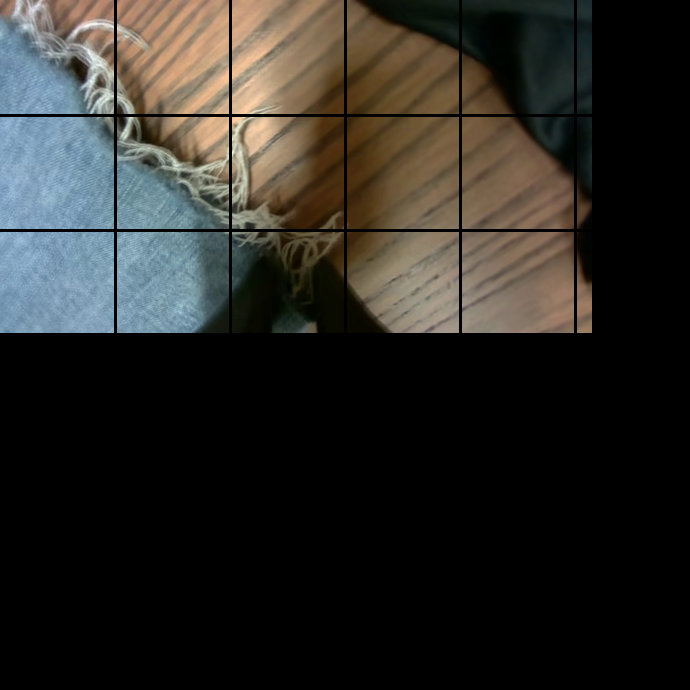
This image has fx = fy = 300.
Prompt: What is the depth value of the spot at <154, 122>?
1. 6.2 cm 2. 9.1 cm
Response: 2. 9.1 cm

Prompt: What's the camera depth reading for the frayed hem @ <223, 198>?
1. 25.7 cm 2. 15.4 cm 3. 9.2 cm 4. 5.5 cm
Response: 3. 9.2 cm

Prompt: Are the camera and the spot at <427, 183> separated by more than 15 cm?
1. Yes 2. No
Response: 2. No

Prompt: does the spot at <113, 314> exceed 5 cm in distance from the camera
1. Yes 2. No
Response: 1. Yes

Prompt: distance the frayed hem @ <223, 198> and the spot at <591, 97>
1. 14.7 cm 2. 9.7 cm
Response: 2. 9.7 cm

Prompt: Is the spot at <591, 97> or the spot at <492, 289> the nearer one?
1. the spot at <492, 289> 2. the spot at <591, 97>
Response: 2. the spot at <591, 97>

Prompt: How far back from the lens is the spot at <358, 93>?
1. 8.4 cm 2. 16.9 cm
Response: 1. 8.4 cm

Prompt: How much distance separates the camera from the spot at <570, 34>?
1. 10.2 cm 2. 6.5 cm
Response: 2. 6.5 cm

